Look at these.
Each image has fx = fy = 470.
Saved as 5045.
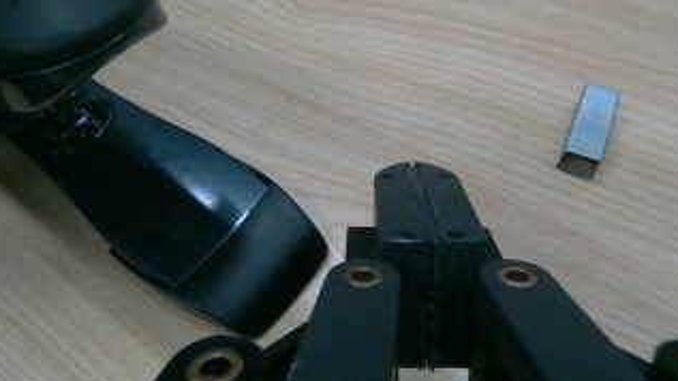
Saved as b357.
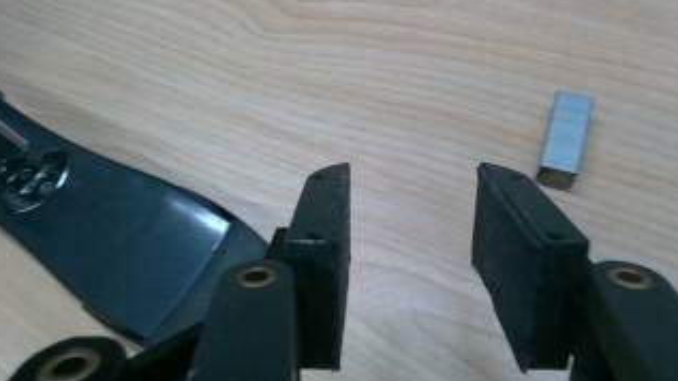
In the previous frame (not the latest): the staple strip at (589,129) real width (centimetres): 1.3
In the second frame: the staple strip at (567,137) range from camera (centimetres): 16.0
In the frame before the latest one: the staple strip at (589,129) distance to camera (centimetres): 16.3
